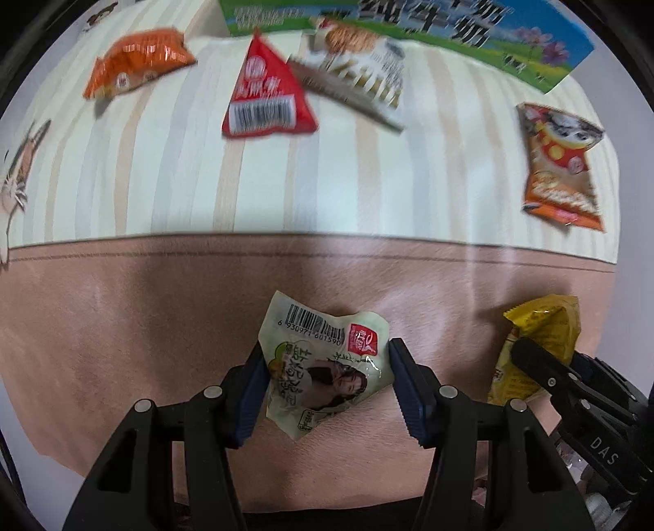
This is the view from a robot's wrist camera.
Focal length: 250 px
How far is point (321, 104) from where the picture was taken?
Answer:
13.1 cm
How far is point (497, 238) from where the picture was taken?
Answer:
14.1 cm
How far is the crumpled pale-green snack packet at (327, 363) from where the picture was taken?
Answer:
9.9 cm
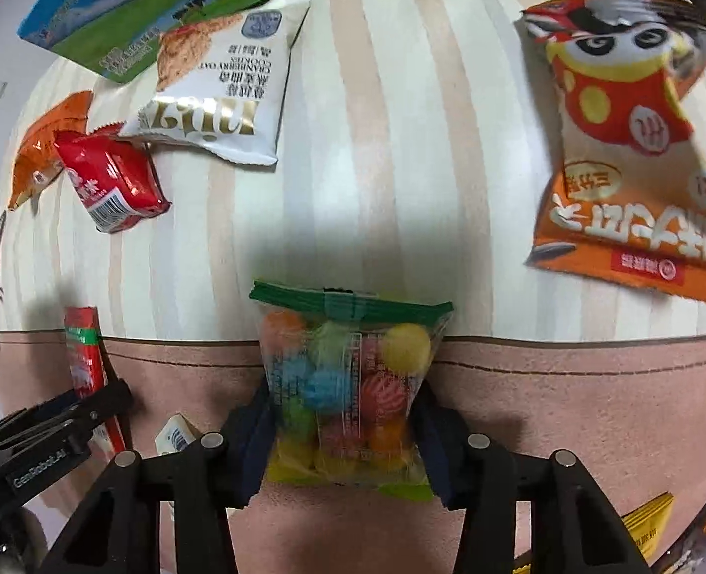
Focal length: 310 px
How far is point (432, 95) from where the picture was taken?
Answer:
9.6 cm
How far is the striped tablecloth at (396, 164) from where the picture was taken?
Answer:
9.9 cm
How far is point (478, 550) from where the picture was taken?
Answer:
3.9 cm
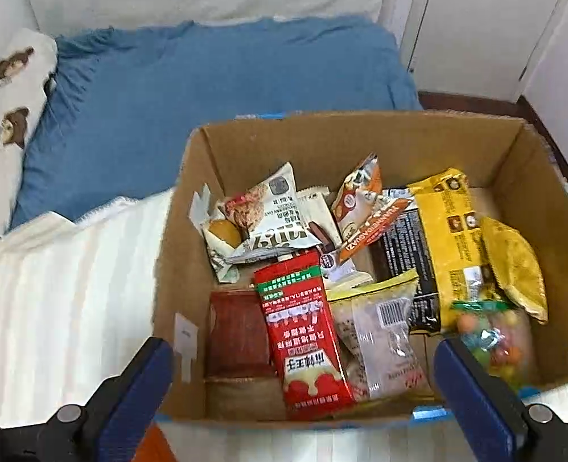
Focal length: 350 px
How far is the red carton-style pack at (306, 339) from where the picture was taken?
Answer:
27.1 cm
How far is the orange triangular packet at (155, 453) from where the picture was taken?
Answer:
23.5 cm
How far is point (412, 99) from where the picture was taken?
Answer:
101.6 cm
